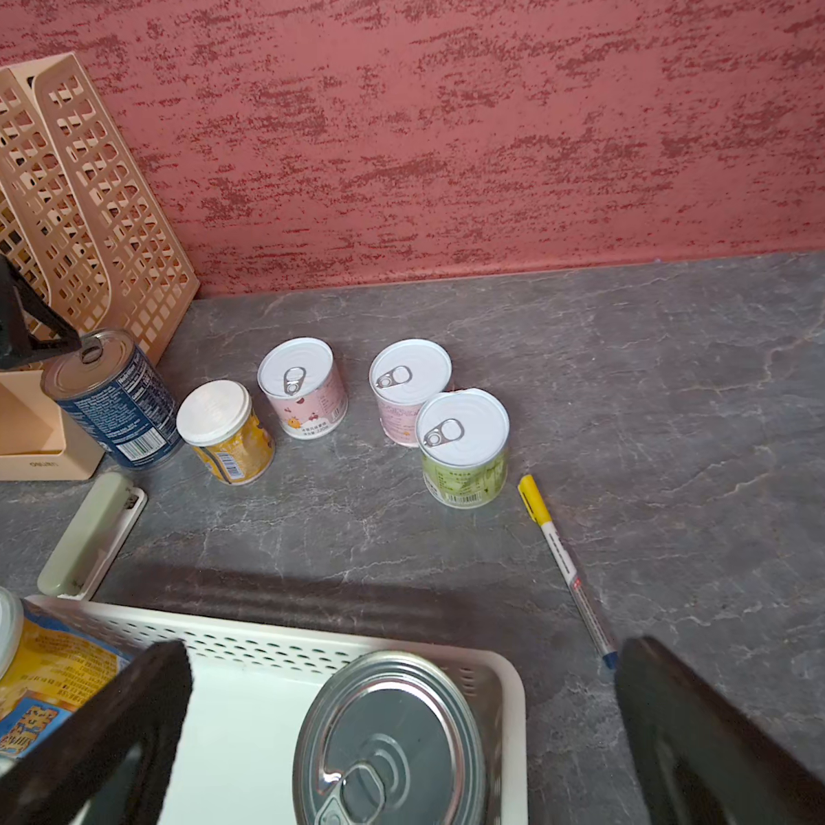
end effector line-up move for the metal-topped can located at column 387, row 754:
0.00 m to the left / 0.14 m down
the basket located at column 263, row 668 lateral position vs fingertips:
0.10 m to the left
remaining end effector advance to the basket located at column 263, row 668:
0.15 m
camera depth of the pen:
0.32 m
